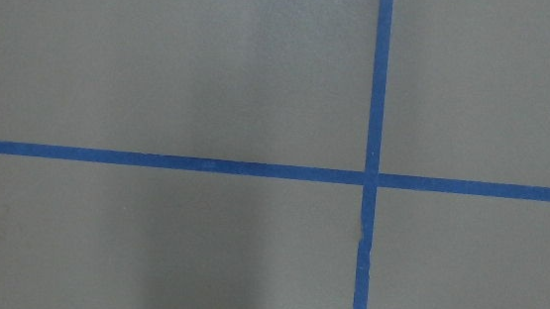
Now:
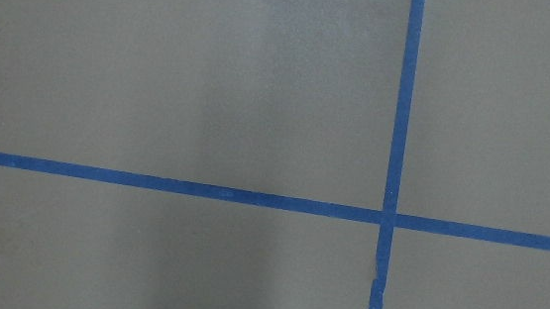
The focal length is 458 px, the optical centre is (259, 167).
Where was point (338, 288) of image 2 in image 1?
[325, 251]
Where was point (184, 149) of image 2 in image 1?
[164, 123]
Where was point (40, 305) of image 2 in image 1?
[33, 287]
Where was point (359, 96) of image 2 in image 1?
[335, 58]
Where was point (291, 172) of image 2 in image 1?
[272, 139]
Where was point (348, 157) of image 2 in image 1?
[328, 121]
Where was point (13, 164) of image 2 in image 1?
out of view
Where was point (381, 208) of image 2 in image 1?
[363, 169]
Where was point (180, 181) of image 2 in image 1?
[163, 156]
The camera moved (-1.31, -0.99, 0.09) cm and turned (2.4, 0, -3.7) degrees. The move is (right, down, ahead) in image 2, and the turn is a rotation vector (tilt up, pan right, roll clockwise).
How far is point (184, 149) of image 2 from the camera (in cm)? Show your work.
Same point in image 1: (164, 123)
Lens distortion: small
Without the rotation = (164, 123) rotated by (-2.4, 0, 3.7) degrees = (167, 136)
Disparity in x = 167 - 184 = -17 px
Pixels from centre = 167 - 259 = -92 px
Depth = (focal length * move right - pixels from centre * move ahead) / disparity = (458 * (-1.31) - (-92) * 0.09) / (-17) = (-599.98 - (-8.28)) / (-17) = -591.7 / (-17) = 34.8 cm
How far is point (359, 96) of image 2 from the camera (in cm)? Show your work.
Same point in image 1: (335, 58)
Lens distortion: small
Without the rotation = (335, 58) rotated by (-2.4, 0, 3.7) degrees = (341, 83)
Disparity in x = 341 - 359 = -18 px
Pixels from centre = 341 - 259 = 82 px
Depth = (focal length * move right - pixels from centre * move ahead) / disparity = (458 * (-1.31) - 82 * 0.09) / (-18) = (-599.98 - 7.38) / (-18) = -607.36 / (-18) = 33.7 cm
